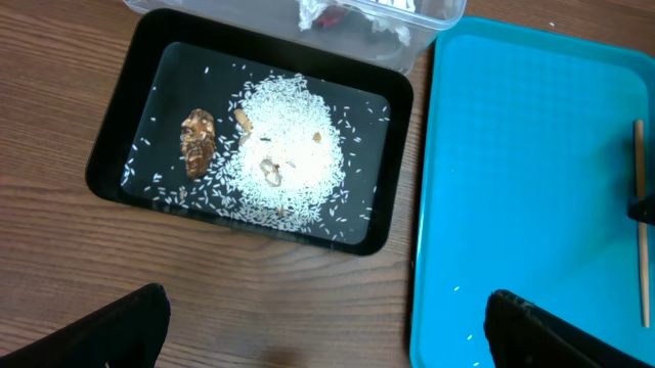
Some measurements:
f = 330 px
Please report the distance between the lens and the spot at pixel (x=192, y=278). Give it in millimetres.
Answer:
315
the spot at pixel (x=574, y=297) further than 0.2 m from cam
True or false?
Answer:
true
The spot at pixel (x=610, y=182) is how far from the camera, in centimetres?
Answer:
38.9
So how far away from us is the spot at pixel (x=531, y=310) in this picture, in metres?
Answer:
0.078
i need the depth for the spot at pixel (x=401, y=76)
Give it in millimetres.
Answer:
328
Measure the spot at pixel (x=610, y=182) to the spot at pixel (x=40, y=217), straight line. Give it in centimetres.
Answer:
60.7
